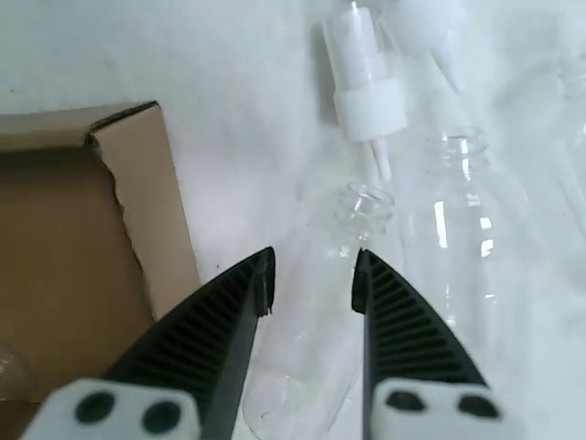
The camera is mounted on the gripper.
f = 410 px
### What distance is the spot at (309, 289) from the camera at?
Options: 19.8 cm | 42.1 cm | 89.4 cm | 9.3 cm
19.8 cm

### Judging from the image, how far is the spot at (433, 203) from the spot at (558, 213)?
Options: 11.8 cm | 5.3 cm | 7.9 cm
5.3 cm

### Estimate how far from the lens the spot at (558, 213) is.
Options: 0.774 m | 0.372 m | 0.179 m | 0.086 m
0.179 m

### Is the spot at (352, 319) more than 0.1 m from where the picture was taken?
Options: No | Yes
Yes

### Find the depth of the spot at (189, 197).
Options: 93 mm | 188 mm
188 mm

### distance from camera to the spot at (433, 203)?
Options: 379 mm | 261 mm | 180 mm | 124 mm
180 mm

